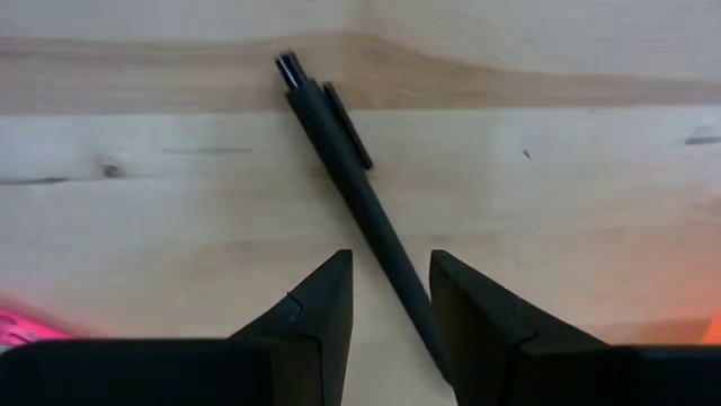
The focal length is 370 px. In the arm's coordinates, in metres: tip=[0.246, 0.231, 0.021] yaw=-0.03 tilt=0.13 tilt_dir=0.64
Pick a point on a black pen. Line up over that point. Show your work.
Black pen: at (361, 197)
Where the gripper would land: (387, 248)
Offset right in the image ~ -0.010 m
Offset up in the image ~ 0.019 m
Image right, in the arm's axes = (cos(yaw), sin(yaw)) = (cos(-0.03), sin(-0.03)) = (1.000, -0.030)
Image up, in the arm's axes = (-sin(yaw), cos(yaw)) = (0.030, 1.000)
Move = offset right * image right + offset up * image up = -0.010 * (1.000, -0.030) + 0.019 * (0.030, 1.000) = (-0.009, 0.019) m
Target = tip + move = (0.246, 0.231) + (-0.009, 0.019) = (0.237, 0.250) m
Length of the move = sqrt((-0.009)**2 + 0.019**2) = 0.021 m
Lined up before the move (within 0.02 m)? 0.021 >= 0.02, so no
